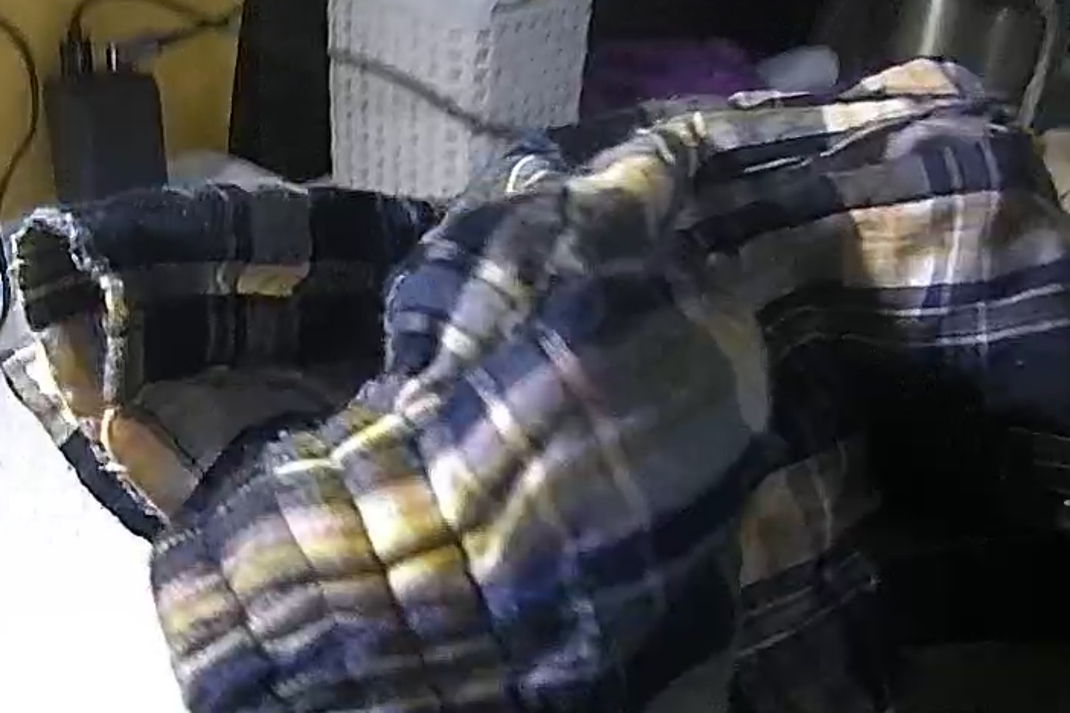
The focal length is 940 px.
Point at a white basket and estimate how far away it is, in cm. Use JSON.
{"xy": [509, 67], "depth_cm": 39.0}
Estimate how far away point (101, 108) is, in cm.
34.4
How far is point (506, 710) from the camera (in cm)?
6.9
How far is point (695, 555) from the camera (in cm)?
7.9
